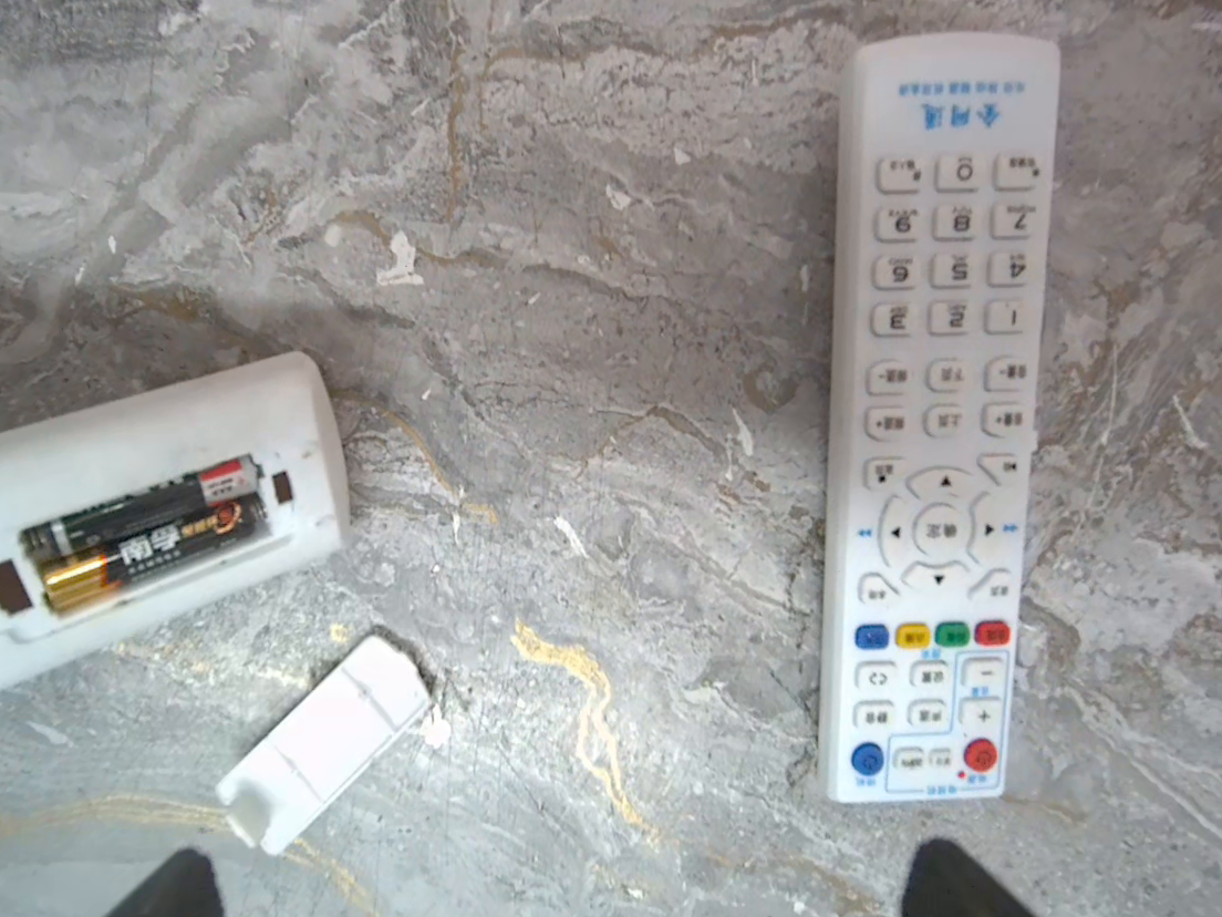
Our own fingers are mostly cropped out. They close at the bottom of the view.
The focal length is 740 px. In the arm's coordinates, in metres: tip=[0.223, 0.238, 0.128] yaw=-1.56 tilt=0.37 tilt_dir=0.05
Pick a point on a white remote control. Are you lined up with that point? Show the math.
White remote control: at (948, 101)
Where the gripper would land: (555, 614)
Error right in the image ≈ 0.093 m
Error up in the image ≈ 0.123 m
Image right, in the arm's axes = (cos(yaw), sin(yaw)) = (cos(-1.56), sin(-1.56)) = (0.011, -1.000)
Image up, in the arm's axes = (-sin(yaw), cos(yaw)) = (1.000, 0.011)
Move = error right · image right + error up · image up = 0.093 · (0.011, -1.000) + 0.123 · (1.000, 0.011) = (0.124, -0.092) m
Target = tip + move = (0.223, 0.238) + (0.124, -0.092) = (0.347, 0.146) m
Length of the move = √(0.124² + (-0.092)²) = 0.154 m
Lined up (within 0.02 m)? 0.154 ≥ 0.02, so no
